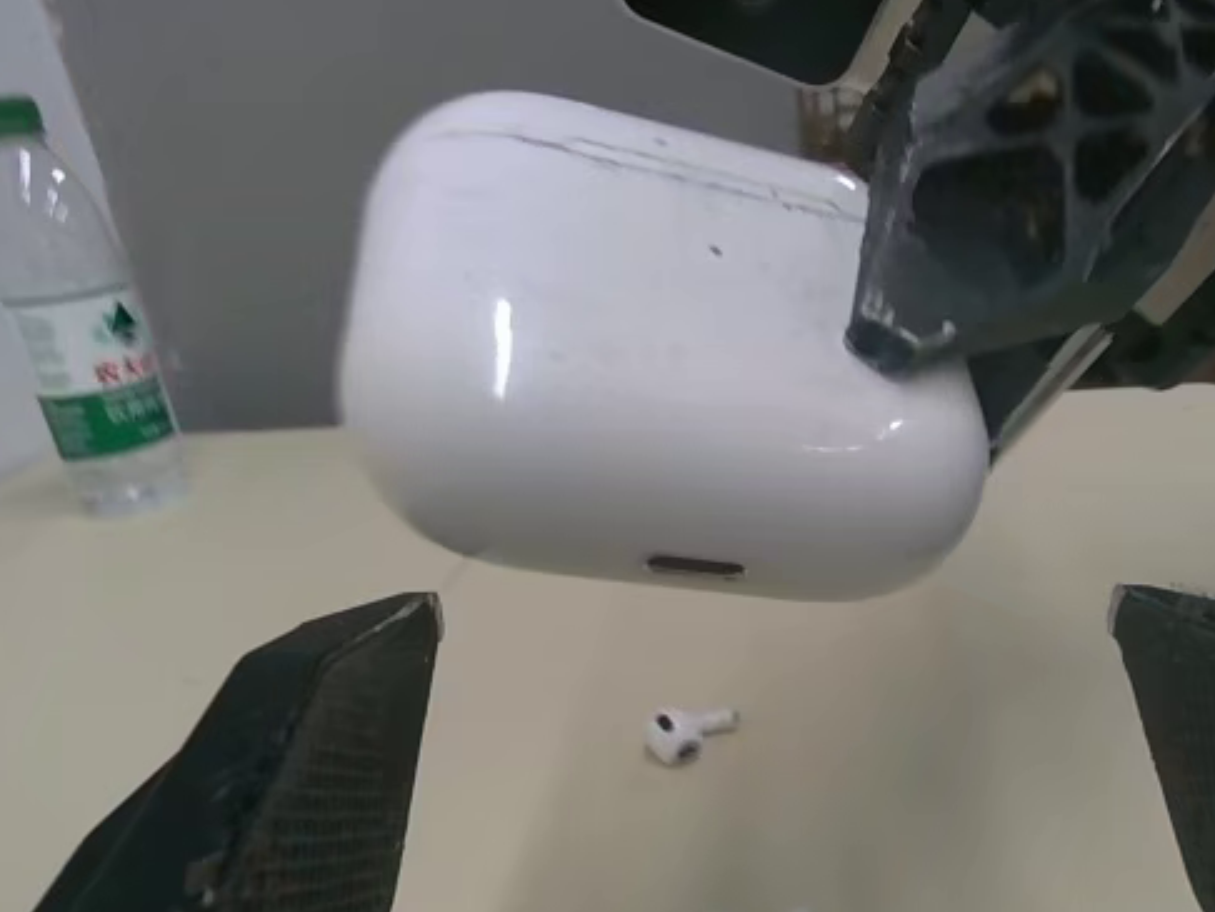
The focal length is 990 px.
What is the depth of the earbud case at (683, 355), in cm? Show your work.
Real span ≈ 5.8 cm
Edge pixels: (350, 302), (975, 402)
Span in pixels = √((975 − 350)² + (402 − 302)²) = 633 px
Distance from the camera = focal length × real span / span in pixels = 990 × 5.8 / 633 = 9.1 cm
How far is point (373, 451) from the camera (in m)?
0.09
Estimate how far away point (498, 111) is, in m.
0.10
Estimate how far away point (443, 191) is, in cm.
8.9
